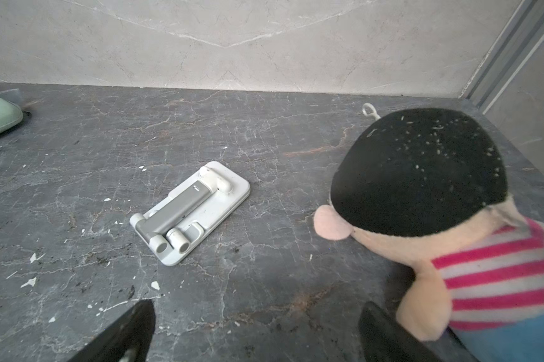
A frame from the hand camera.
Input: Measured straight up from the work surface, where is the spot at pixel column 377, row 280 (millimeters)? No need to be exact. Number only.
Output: 0
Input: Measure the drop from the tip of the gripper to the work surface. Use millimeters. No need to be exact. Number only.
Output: 76
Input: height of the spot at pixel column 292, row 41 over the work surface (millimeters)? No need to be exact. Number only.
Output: 69
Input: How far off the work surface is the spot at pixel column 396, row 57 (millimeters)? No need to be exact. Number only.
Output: 51
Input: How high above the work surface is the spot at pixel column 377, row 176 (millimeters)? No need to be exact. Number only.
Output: 76
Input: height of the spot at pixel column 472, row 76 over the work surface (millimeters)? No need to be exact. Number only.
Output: 27
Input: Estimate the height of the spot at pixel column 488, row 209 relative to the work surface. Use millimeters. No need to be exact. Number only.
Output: 74
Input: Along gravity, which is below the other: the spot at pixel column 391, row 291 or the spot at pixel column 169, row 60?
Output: spot at pixel column 391, row 291
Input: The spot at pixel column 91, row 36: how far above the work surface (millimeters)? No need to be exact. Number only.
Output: 72
